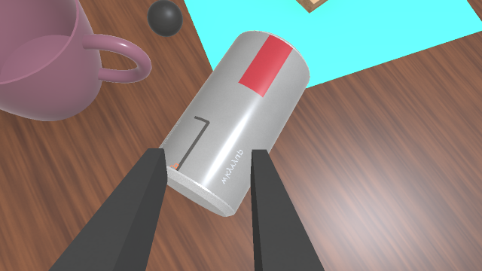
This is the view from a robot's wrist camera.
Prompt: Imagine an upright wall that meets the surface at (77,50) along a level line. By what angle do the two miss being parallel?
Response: Roughly 1 deg.

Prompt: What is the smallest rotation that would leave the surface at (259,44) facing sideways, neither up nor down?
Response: Roughly 72 deg.

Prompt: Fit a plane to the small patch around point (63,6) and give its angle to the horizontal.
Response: Roughly 85 deg.

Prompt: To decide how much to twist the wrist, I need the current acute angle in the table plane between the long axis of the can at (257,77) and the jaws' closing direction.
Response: Roughly 61 deg.

